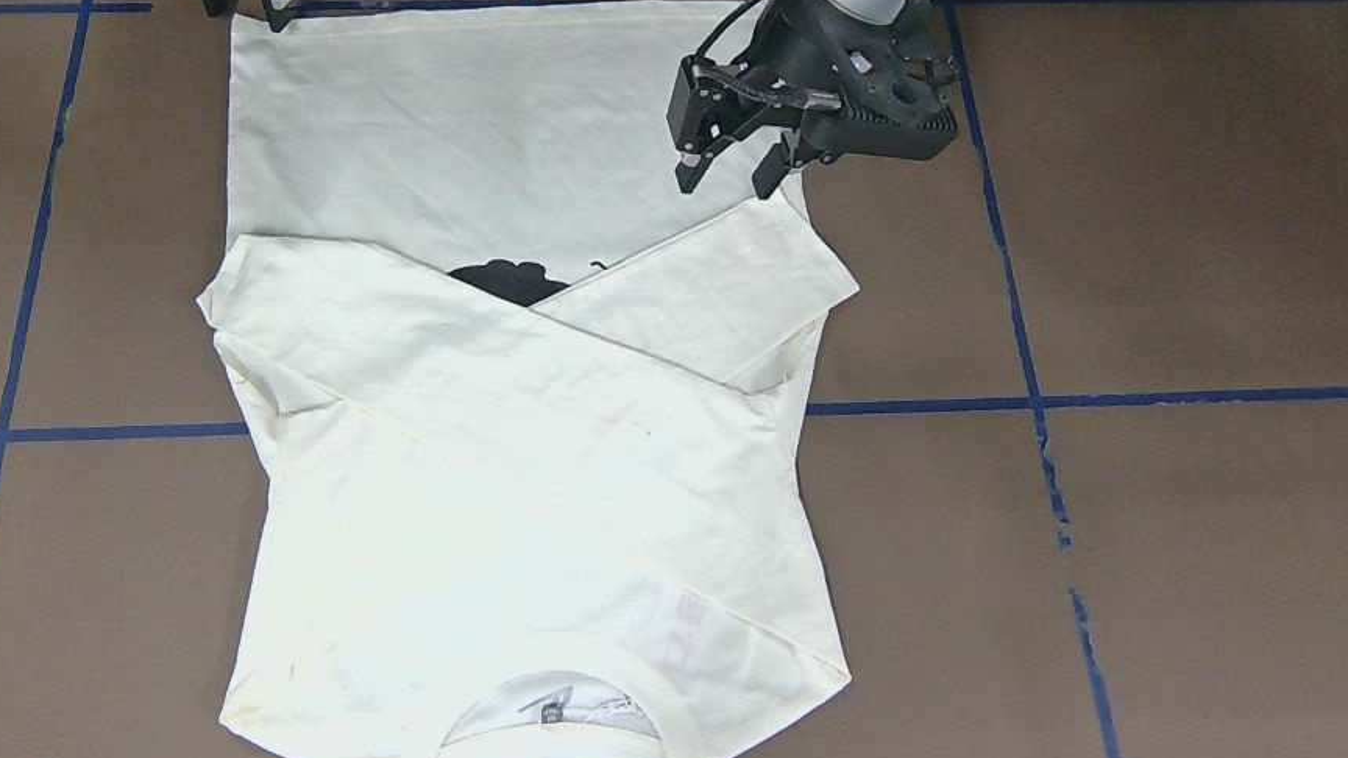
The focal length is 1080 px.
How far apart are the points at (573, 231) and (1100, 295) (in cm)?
44.4
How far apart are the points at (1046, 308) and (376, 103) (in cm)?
59.5
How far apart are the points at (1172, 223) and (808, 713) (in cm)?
52.6
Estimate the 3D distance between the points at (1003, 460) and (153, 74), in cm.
78.9
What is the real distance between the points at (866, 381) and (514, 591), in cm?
32.0
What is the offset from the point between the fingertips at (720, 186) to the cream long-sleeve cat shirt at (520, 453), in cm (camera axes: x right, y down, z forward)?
-14.3, 19.5, 7.9
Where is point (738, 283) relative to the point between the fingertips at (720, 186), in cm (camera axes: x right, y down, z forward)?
3.1, 6.7, 14.9
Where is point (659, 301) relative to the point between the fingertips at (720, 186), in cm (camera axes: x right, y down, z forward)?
-3.5, 8.2, 14.0
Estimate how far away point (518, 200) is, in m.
0.915
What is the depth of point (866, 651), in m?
0.775
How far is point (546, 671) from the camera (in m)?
0.752
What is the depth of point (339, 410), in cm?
82.0
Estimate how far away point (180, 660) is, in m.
0.752
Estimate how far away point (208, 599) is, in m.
0.770
